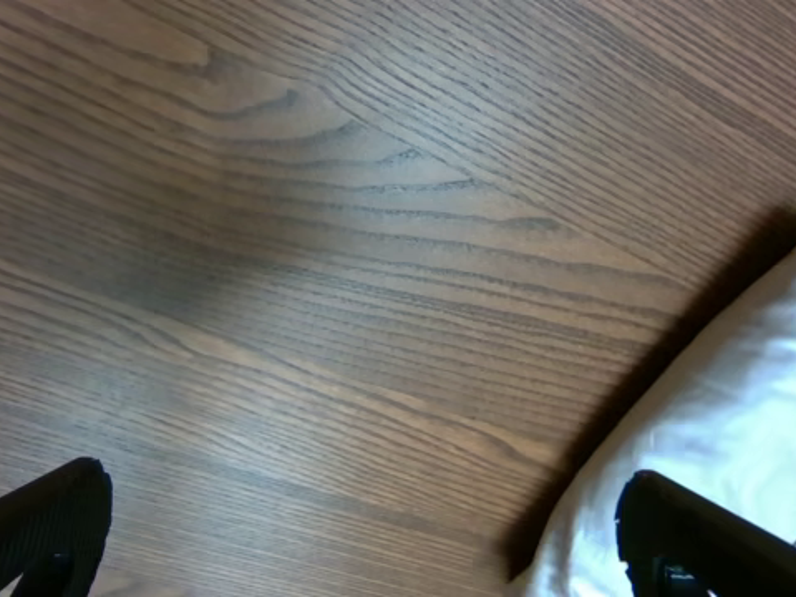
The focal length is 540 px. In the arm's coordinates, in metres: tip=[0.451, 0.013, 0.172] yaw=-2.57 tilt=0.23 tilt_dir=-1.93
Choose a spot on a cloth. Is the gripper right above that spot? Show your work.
Cloth: at (762, 423)
Where the gripper would land: (299, 254)
Gap right in the image ≈ 0.248 m
Gap up in the image ≈ -0.095 m
Image right, in the arm's axes = (cos(yaw), sin(yaw)) = (cos(-2.57), sin(-2.57)) = (-0.841, -0.541)
Image up, in the arm's axes = (-sin(yaw), cos(yaw)) = (0.541, -0.841)
Move = gap right · image right + gap up · image up = 0.248 · (-0.841, -0.541) + (-0.095) · (0.541, -0.841) = (-0.260, -0.054) m
Target = tip + move = (0.451, 0.013) + (-0.260, -0.054) = (0.191, -0.041) m
Length of the move = √((-0.260)² + (-0.054)²) = 0.266 m
Lined up (within 0.02 m)? 0.266 ≥ 0.02, so no
